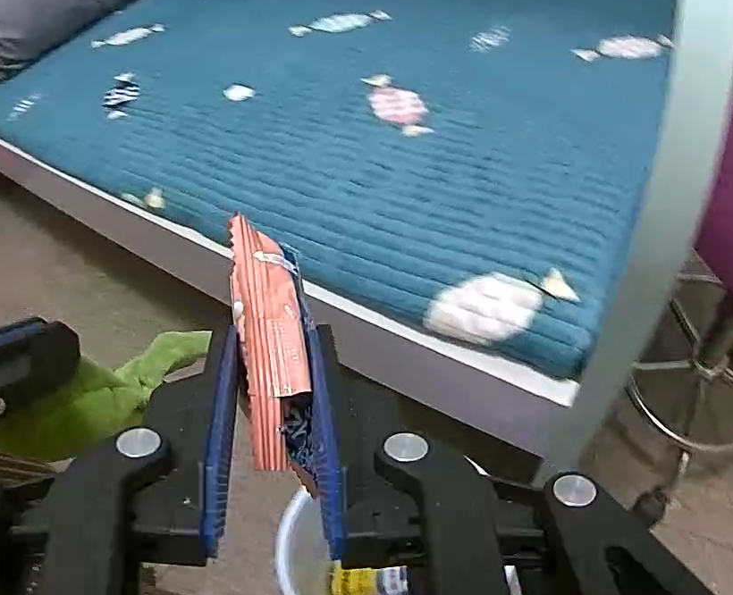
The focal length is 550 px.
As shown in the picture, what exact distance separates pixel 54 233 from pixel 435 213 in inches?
44.82

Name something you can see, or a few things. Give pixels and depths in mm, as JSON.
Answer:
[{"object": "white bin", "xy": [341, 582], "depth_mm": 694}, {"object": "red-striped snack packet", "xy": [270, 332], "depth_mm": 116}]

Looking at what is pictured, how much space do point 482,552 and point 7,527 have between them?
67mm

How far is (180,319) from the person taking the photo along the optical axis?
1067mm

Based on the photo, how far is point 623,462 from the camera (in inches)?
31.04

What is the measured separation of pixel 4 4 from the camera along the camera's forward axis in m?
0.900

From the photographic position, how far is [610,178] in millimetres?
550

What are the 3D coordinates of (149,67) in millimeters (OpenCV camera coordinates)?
(-394, -419, 894)

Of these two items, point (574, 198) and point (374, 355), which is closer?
point (574, 198)

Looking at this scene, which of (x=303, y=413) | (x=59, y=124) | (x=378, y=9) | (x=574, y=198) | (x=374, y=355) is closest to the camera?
(x=303, y=413)

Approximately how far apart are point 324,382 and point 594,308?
0.409 m

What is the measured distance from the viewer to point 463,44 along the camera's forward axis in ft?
2.546

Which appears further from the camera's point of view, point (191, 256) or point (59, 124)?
point (59, 124)

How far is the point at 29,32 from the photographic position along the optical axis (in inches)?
37.80

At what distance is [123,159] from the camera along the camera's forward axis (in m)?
0.714

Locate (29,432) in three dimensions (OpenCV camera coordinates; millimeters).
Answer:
(-91, 42, 131)

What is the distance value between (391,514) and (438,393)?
20.00 inches

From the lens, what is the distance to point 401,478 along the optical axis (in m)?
0.081
